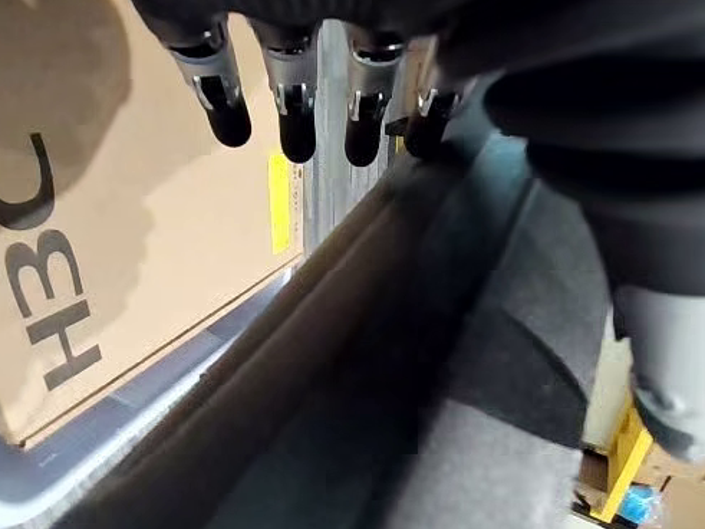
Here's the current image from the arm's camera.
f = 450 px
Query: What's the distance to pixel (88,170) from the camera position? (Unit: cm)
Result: 27.5 centimeters
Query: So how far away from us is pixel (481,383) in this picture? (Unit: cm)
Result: 9.0 centimeters
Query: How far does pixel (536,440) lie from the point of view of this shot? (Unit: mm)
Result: 89 millimeters
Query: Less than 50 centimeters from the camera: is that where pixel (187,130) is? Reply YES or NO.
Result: YES
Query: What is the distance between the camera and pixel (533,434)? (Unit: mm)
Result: 90 millimeters
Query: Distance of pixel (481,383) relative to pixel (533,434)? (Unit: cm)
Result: 1.4 centimeters
